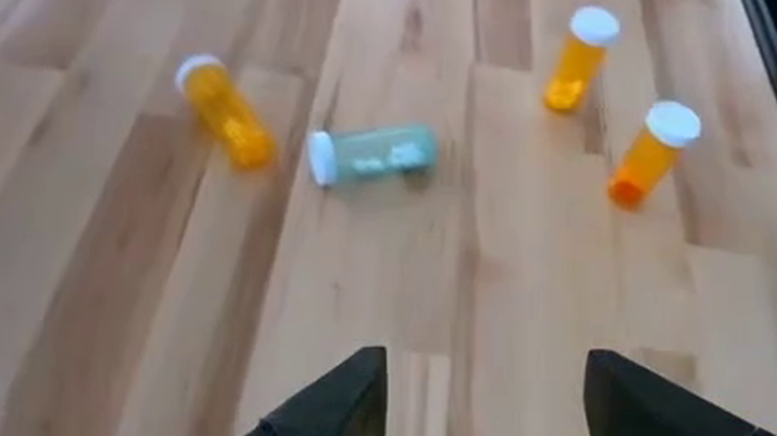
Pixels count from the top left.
Question: Where along the depth axis is the orange bottle, counting from the camera?
Answer: 32.0 cm

Question: Give an estimate of the overall length of the orange bottle.
Answer: 6.9 cm

